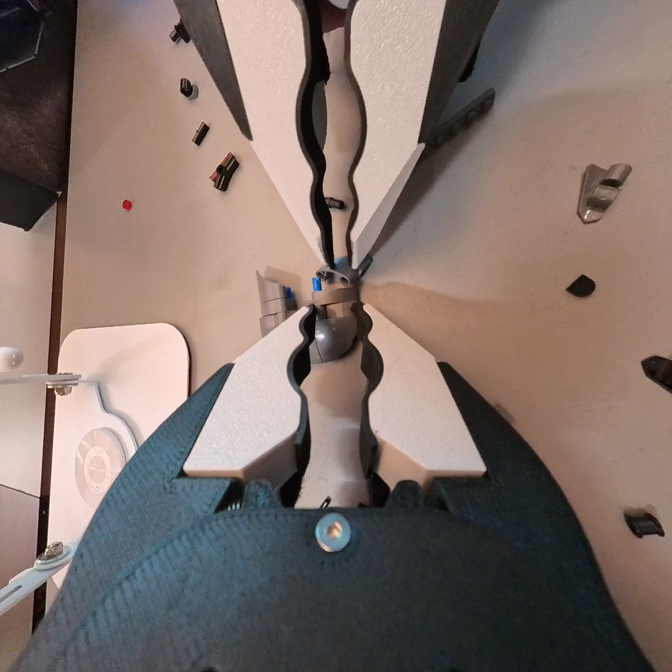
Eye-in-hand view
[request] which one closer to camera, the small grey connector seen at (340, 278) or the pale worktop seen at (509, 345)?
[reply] the pale worktop
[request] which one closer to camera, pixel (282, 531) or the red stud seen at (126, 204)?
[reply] pixel (282, 531)
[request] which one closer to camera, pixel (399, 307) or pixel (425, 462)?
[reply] pixel (425, 462)
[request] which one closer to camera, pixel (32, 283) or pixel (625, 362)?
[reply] pixel (625, 362)
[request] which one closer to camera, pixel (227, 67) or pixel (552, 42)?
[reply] pixel (227, 67)
